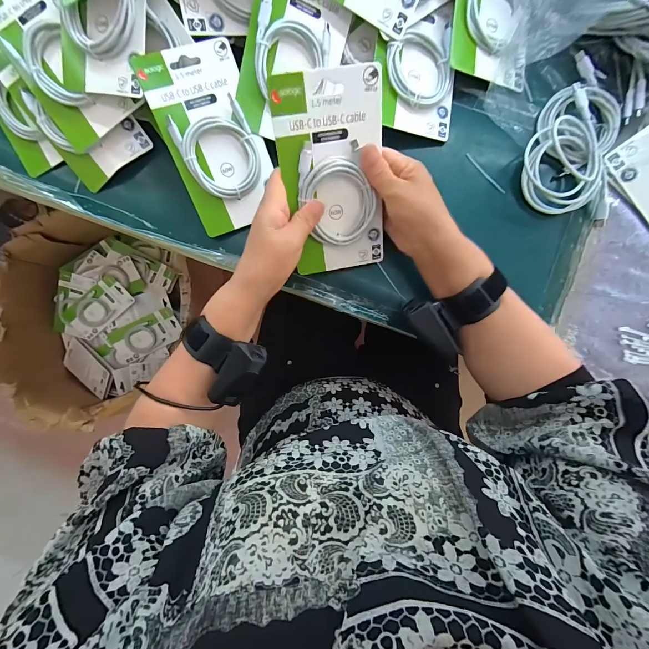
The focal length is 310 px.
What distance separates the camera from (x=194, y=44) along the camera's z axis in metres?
0.324

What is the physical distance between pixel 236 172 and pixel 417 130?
0.718 feet

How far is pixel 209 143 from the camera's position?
13.81 inches

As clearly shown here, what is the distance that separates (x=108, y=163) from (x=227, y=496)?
1.316ft

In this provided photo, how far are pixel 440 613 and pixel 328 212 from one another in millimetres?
316

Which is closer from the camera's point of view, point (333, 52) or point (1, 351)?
point (333, 52)

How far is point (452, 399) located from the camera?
0.542 m

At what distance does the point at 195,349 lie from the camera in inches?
12.02

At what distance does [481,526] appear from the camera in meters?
0.187

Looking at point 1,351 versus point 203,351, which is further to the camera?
point 1,351

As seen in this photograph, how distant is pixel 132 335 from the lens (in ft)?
2.927

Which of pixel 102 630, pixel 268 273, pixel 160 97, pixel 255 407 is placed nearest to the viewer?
pixel 102 630

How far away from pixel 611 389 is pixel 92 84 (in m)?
0.582

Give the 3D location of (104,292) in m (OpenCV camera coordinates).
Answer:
(-0.617, -0.091, 0.876)

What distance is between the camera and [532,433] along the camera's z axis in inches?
11.36

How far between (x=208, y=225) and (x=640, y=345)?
0.514 meters

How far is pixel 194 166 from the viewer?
1.118ft

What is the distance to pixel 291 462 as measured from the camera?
0.265 m

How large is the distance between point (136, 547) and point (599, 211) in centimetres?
54.4

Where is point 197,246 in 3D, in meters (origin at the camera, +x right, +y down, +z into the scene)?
(-0.155, -0.096, 0.383)

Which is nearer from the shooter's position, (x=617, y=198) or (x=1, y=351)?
(x=617, y=198)

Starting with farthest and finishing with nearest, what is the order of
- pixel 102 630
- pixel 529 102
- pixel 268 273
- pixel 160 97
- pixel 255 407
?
pixel 255 407
pixel 529 102
pixel 160 97
pixel 268 273
pixel 102 630

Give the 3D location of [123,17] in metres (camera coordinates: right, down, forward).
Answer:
(-0.195, -0.298, 0.303)
